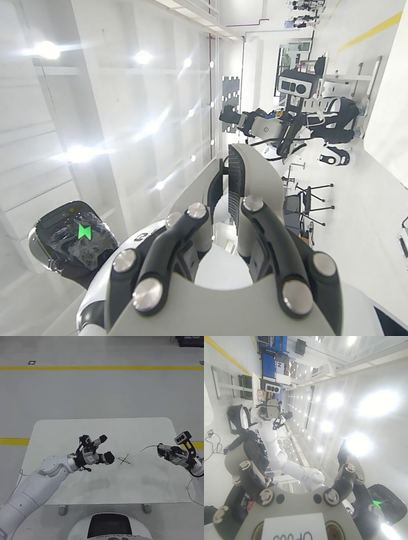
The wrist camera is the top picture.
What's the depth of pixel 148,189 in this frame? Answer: 6.16 m
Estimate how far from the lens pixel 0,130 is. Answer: 4.01 m
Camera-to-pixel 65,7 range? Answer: 4.23 m
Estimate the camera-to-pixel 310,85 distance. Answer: 0.31 m
